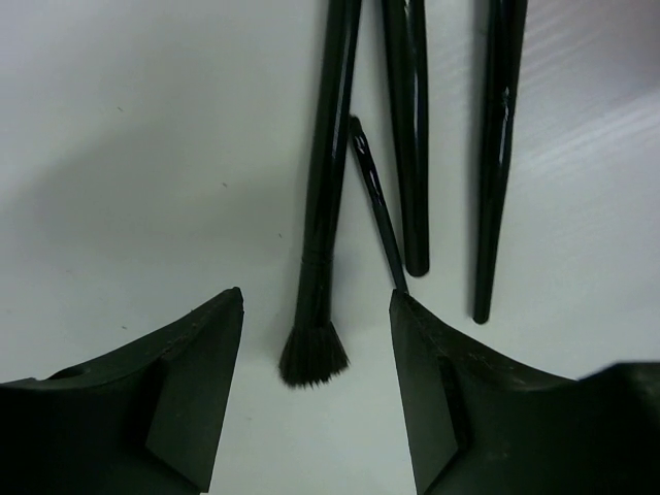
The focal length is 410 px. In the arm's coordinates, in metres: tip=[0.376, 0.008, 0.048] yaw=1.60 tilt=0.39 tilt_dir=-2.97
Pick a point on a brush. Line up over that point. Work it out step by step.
Brush: at (315, 356)
Where the gripper would land: (322, 254)
Gap right in the image ≈ -0.005 m
Gap up in the image ≈ -0.060 m
Image right, in the arm's axes = (cos(yaw), sin(yaw)) = (cos(1.60), sin(1.60)) = (-0.029, 1.000)
Image up, in the arm's axes = (-sin(yaw), cos(yaw)) = (-1.000, -0.029)
Move = gap right · image right + gap up · image up = -0.005 · (-0.029, 1.000) + (-0.060) · (-1.000, -0.029) = (0.060, -0.003) m
Target = tip + move = (0.376, 0.008) + (0.060, -0.003) = (0.436, 0.005) m
Distance to move = √(0.060² + (-0.003)²) = 0.060 m
Lined up before the move (within 0.02 m)? 0.060 ≥ 0.02, so no
